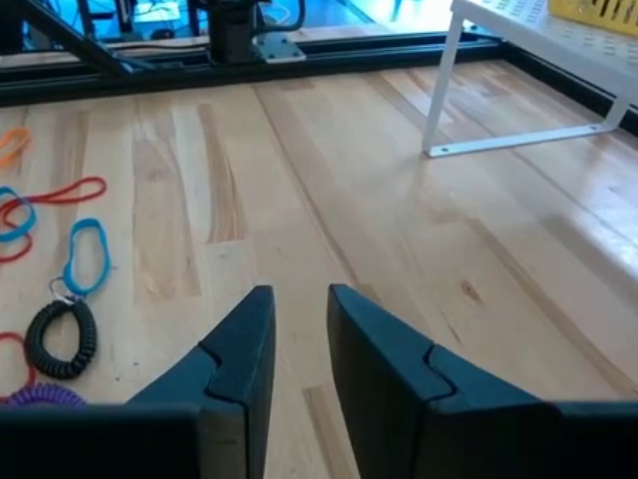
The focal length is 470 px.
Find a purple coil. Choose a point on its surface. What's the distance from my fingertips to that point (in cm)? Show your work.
Where the fingertips would meet: pixel (309, 311), depth ≈ 10.9 cm
Purple coil: pixel (47, 392), depth ≈ 24.4 cm
Ahead = object depth − fingertip depth = 24.4 − 10.9 = 13.5 cm
Right of the fingertips ≈ -12.5 cm
Down from the fingertips ≈ 6.6 cm
Distance = √(ahead² + right² + down²) = √(13.5² + (-12.5)² + 6.6²) = 19.5 cm
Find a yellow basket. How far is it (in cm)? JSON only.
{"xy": [617, 4], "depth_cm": 27.1}
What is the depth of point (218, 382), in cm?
6.3
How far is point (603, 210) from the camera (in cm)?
36.8
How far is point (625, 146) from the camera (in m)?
0.444
